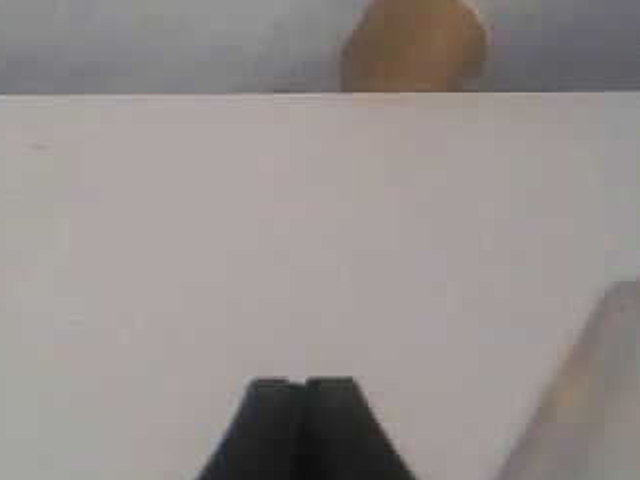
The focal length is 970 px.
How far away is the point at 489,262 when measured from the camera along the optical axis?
512mm

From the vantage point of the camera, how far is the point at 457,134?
0.66 metres

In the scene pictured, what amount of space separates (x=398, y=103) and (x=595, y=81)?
0.17 metres

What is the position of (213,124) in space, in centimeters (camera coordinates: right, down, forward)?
(-7.7, -8.3, 69.5)

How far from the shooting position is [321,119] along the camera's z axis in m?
0.70

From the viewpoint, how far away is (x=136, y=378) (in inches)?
17.32

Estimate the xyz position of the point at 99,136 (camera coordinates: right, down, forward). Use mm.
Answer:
(-158, -74, 685)

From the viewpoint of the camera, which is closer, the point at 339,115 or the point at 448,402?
the point at 448,402

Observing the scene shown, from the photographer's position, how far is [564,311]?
46.9cm

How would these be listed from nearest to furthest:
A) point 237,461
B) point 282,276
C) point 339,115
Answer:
point 237,461
point 282,276
point 339,115

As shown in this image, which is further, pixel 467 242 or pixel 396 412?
pixel 467 242

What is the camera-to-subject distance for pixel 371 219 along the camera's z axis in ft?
1.84

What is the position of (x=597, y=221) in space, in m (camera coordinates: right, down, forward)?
(0.154, -0.011, 0.546)

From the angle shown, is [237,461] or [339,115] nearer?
[237,461]

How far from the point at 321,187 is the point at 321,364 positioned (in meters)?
0.18

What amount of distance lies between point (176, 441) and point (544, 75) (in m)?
0.49

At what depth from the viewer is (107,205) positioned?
591mm

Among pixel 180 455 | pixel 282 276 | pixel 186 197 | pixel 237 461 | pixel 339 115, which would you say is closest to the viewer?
pixel 237 461

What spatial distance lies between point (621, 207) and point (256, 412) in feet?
1.60

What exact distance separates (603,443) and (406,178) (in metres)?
0.25

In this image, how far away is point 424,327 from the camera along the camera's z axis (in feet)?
1.52

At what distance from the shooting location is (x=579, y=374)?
1.399 ft

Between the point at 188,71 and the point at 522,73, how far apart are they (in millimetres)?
272
